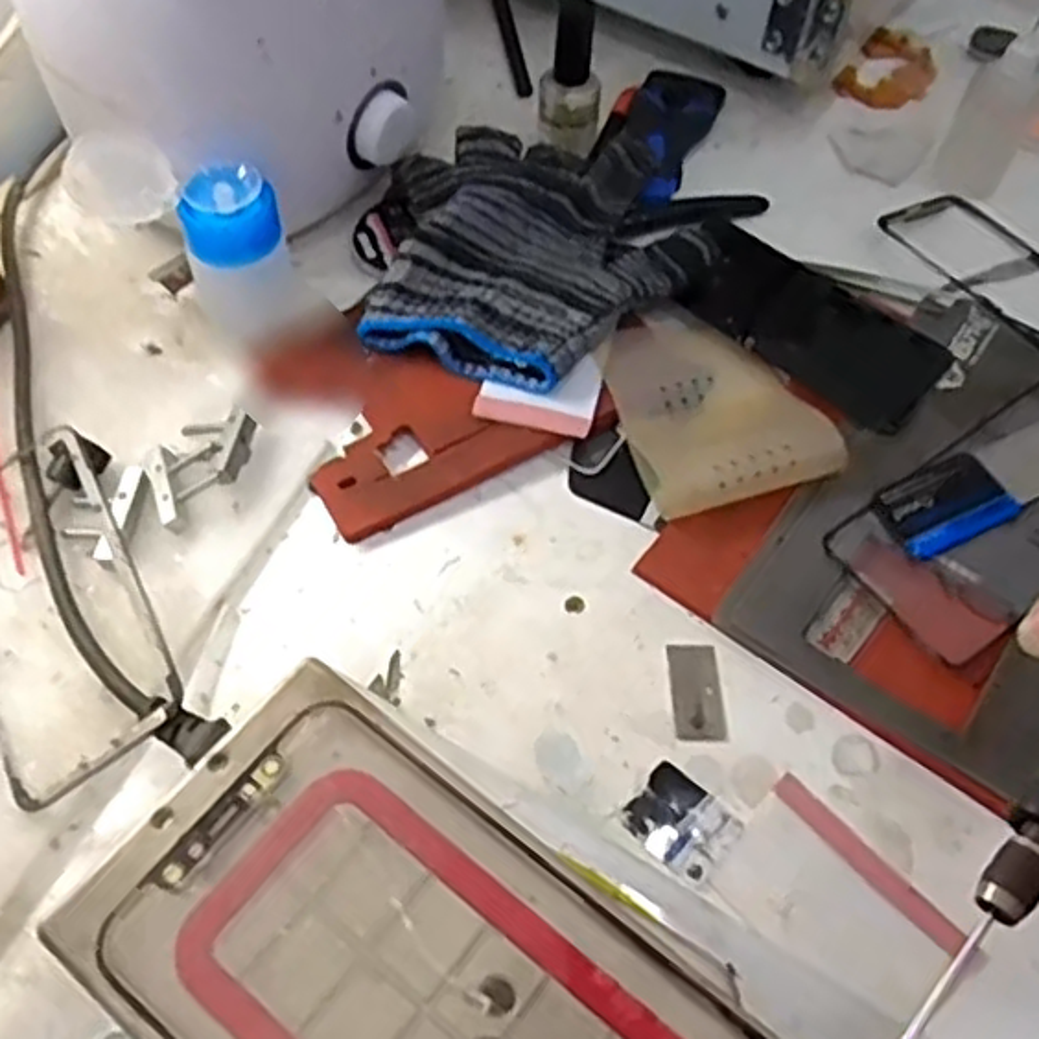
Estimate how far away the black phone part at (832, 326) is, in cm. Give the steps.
Opposite edges: (704, 227), (947, 370)
True size ≈ 13.1 cm
Size in the image = √((947 − 704)² + (370 − 227)²) = 282 px
Focal length ≈ 1030 px
Depth = focal length × true size ÷ size in the image = 1030 × 13.1 ÷ 282 = 47.8 cm
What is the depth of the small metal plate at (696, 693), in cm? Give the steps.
Opposite edges: (690, 644), (702, 742)
True size ≈ 3.7 cm
Size in the image = √((702 − 690)² + (742 − 644)²) = 99 px
Depth = focal length × true size ÷ size in the image = 1030 × 3.7 ÷ 99 = 38.5 cm
